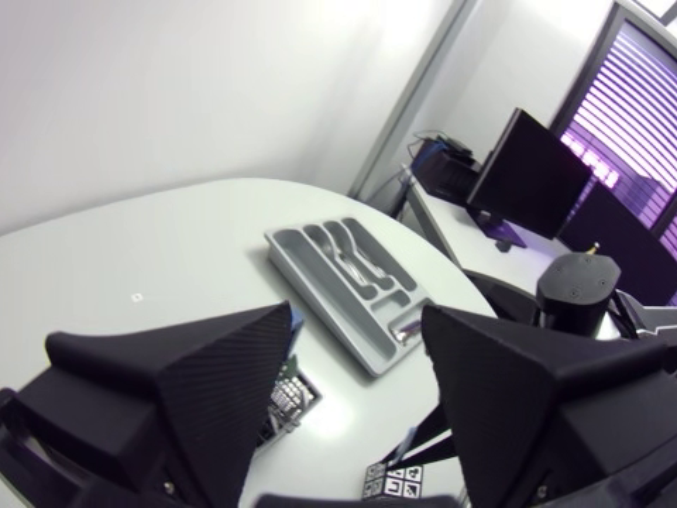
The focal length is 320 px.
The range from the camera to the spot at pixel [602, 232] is 1284 millimeters.
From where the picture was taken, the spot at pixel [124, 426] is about 35 millimeters away.
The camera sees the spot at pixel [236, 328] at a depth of 73 millimeters.
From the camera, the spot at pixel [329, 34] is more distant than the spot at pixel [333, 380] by 231 millimeters.
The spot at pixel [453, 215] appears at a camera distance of 1336 millimeters.
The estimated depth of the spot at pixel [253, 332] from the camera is 80 millimeters.
